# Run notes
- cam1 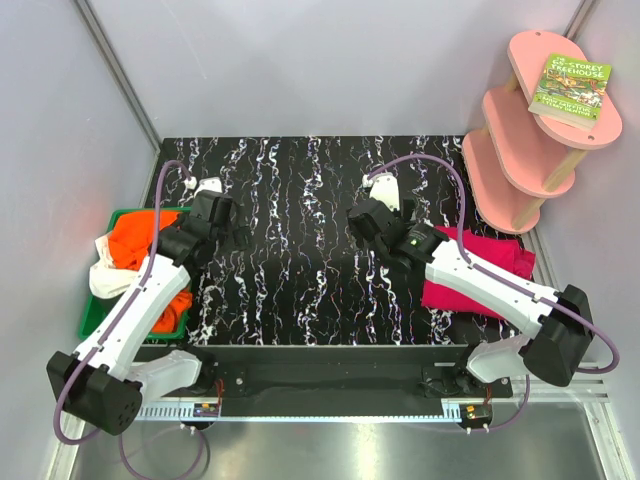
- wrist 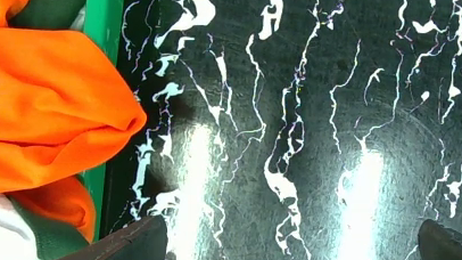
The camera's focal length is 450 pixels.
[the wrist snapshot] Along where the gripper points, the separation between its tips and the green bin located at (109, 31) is 14.9 cm.
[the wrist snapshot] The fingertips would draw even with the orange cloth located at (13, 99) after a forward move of 8.3 cm.
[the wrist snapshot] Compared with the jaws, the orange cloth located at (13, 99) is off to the left.
